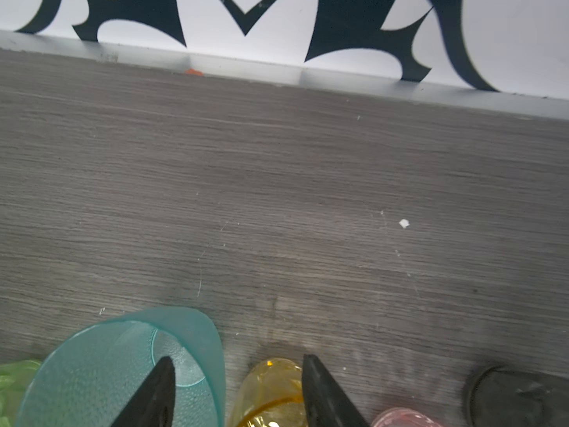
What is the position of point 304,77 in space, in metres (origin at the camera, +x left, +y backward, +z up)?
(-0.017, -0.271, 0.128)

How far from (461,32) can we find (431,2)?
42mm

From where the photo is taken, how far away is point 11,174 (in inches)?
7.87

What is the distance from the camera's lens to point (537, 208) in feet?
0.87

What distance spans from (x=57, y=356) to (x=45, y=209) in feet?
0.57

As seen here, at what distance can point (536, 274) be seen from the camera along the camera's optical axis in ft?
0.83

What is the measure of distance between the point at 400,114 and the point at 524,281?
0.539 feet

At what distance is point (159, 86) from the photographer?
0.772 feet

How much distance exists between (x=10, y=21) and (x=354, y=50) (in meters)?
0.36

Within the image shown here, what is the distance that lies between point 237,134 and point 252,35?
93 mm

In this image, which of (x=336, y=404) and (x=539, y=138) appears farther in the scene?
(x=539, y=138)

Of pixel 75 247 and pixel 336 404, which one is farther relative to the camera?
pixel 75 247

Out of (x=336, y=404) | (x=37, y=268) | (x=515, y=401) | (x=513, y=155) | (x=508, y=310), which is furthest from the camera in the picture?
(x=513, y=155)

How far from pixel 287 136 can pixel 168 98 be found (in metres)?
0.12

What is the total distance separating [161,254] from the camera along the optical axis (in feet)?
0.68

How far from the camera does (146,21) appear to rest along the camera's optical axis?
236 millimetres

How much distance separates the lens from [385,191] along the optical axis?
248 millimetres

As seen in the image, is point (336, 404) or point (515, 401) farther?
point (515, 401)

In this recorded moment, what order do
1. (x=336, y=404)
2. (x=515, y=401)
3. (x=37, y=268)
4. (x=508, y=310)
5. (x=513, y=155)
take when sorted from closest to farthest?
(x=336, y=404) → (x=37, y=268) → (x=515, y=401) → (x=508, y=310) → (x=513, y=155)

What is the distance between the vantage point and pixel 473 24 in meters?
0.24

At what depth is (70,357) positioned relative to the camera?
9.2 centimetres

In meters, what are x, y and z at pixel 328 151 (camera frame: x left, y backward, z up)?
(-0.037, -0.248, 0.052)

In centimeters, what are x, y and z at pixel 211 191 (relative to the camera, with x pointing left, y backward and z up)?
(6.6, -22.5, 1.8)
